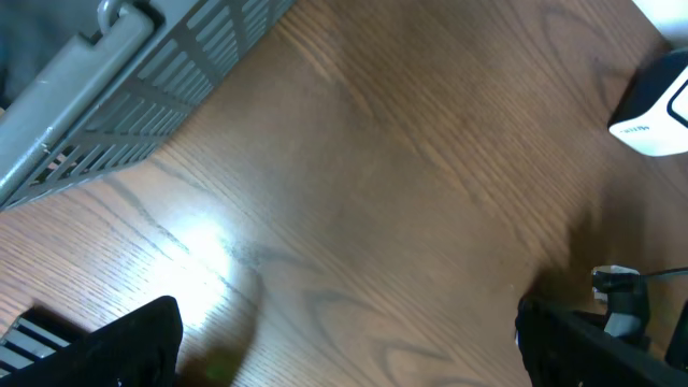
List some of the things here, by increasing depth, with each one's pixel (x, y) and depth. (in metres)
1. gray plastic basket: [105, 105]; 0.163 m
2. white and black device: [651, 117]; 0.424 m

